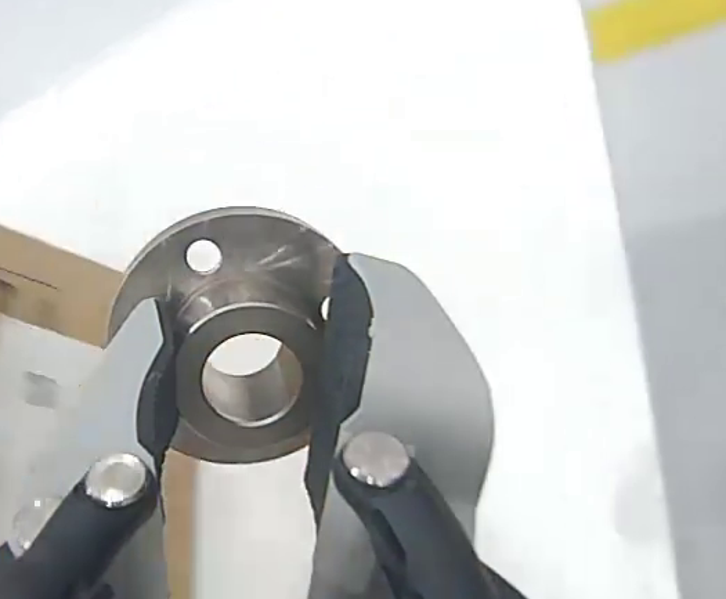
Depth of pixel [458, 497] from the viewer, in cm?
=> 9.9cm
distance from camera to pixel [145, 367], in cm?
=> 10.3cm
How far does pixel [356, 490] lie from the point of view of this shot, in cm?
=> 8.4cm
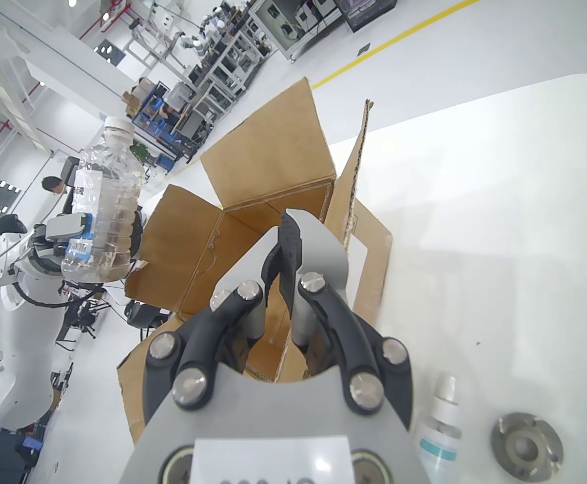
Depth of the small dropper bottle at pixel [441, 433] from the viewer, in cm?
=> 21.9cm
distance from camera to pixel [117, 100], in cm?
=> 465.1cm
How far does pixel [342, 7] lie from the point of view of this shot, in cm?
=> 218.9cm
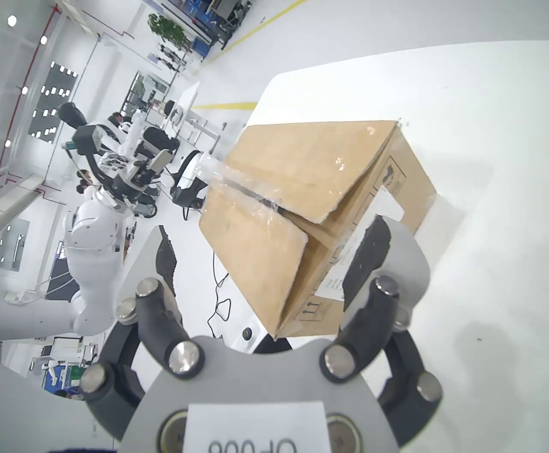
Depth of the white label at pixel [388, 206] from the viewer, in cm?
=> 21.2cm
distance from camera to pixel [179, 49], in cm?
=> 524.5cm
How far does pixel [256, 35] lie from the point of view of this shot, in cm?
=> 308.3cm
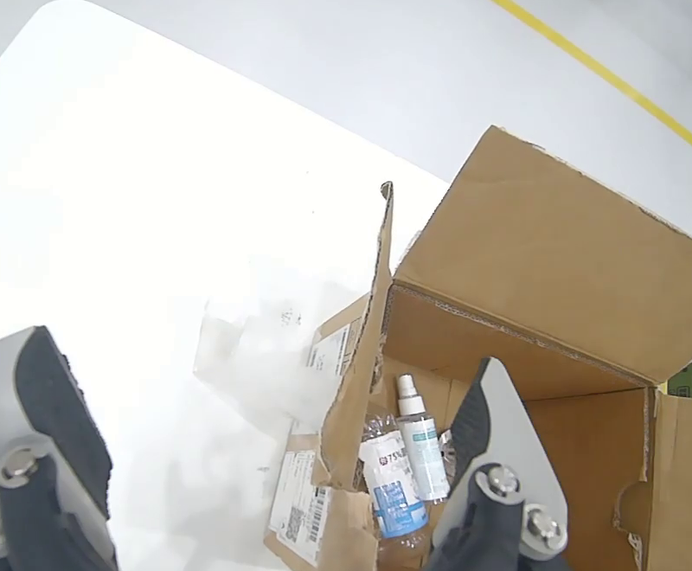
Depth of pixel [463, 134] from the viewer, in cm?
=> 171.6cm
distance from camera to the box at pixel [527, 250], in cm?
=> 33.8cm
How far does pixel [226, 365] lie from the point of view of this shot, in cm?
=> 41.2cm
